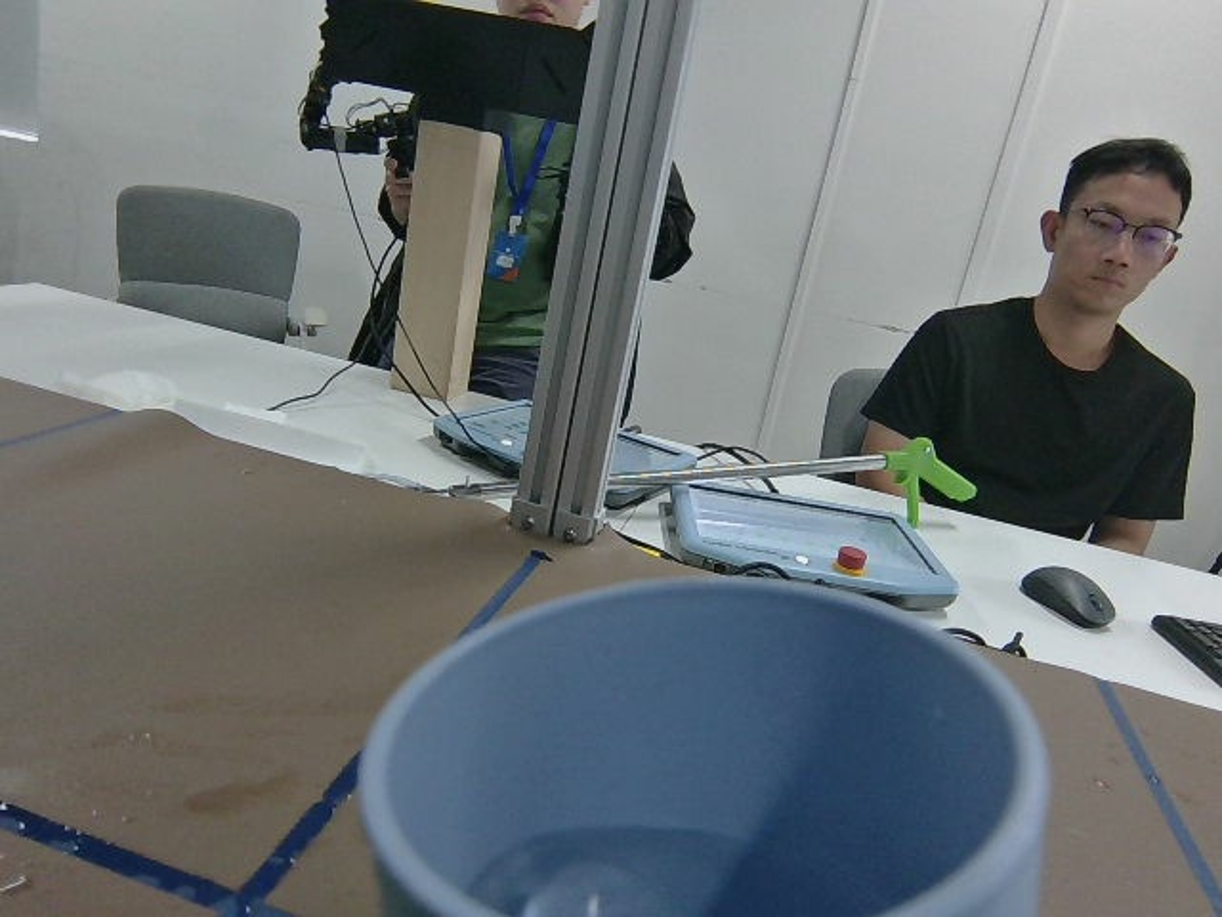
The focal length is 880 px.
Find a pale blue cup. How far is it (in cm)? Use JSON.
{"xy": [760, 692], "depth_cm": 17.6}
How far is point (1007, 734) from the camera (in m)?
0.133
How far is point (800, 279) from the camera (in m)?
2.451
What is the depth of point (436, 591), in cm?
55.5
